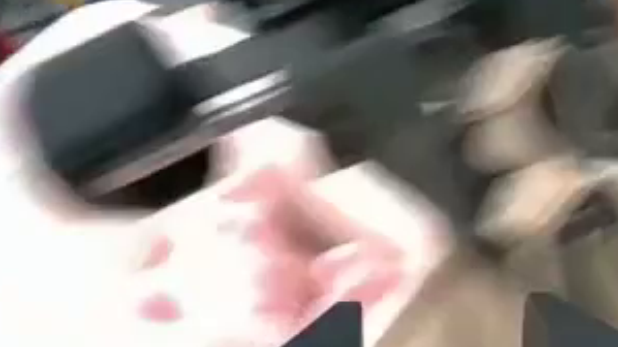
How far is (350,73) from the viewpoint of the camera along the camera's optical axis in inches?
5.93

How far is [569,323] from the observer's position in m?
0.090

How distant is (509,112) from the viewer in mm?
155

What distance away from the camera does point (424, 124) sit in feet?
0.517

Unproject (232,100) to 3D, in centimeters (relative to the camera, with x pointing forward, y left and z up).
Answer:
(15.3, 1.6, 1.6)

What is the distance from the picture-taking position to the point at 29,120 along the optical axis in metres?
0.153

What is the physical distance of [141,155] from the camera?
153mm

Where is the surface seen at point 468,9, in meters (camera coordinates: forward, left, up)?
(0.155, -0.037, 0.038)

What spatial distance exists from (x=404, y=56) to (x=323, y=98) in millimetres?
20

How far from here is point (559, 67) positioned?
0.517 feet

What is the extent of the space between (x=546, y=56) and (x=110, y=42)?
0.101 meters

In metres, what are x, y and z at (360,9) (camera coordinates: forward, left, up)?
(0.160, -0.013, 0.039)

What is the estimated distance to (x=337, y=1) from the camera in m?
0.161

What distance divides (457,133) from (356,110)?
2.5 cm

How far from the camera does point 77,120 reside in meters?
0.151
